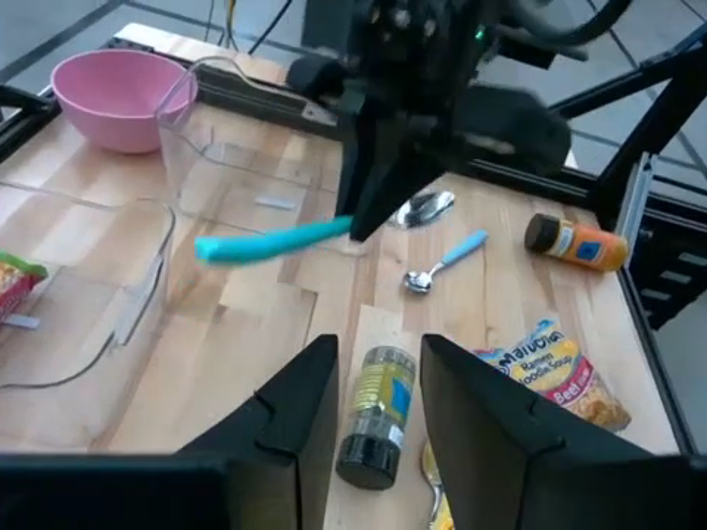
1. How far from the camera would you say the point at x=401, y=461 is in inches?
That's 14.8 in.
2. What is the direct line distance between the point at x=550, y=208 and the point at x=332, y=72 in inches?
My estimate is 19.0 in.
3. Estimate the camera's range to the point at x=609, y=115. I need it in inches.
Approximately 122.4 in.
4. Give the depth of the point at x=419, y=402 relative to the camera. I need it in inches.
It's 16.4 in away.
5. Is the point at x=332, y=72 nearer to the camera than the point at x=50, y=217, or the other way round?
The point at x=332, y=72 is nearer.
6. Estimate the depth separation of the point at x=550, y=208 relative to the point at x=632, y=411. I need it in inches.
It's 8.6 in farther away.
